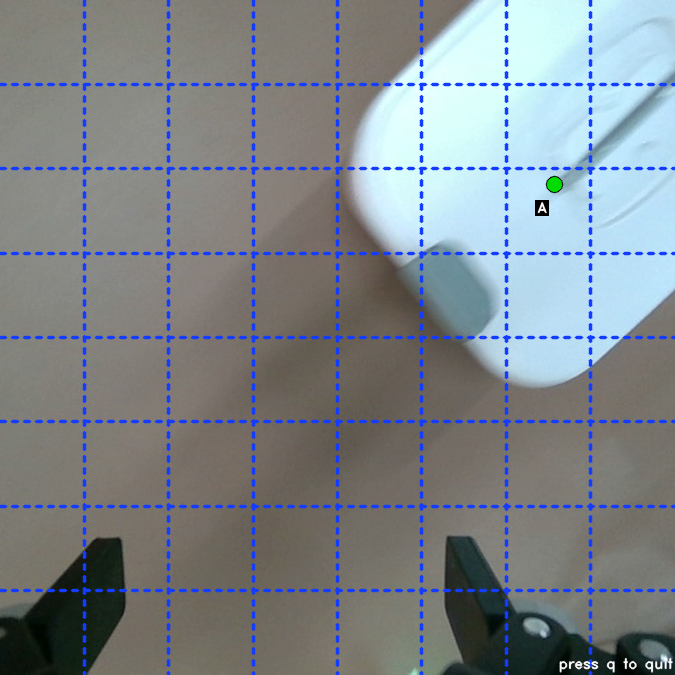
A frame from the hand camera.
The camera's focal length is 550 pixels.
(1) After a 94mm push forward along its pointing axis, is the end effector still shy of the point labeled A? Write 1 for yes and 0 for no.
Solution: 1
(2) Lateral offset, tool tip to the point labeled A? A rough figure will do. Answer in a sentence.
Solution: Measured sideways from the fingers, the position of the point labeled A is 158mm right.
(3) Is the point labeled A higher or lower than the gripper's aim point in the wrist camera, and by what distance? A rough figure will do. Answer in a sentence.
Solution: In the wrist camera image, the vertical offset of the point labeled A from the gripper's pointing line is 146mm up.
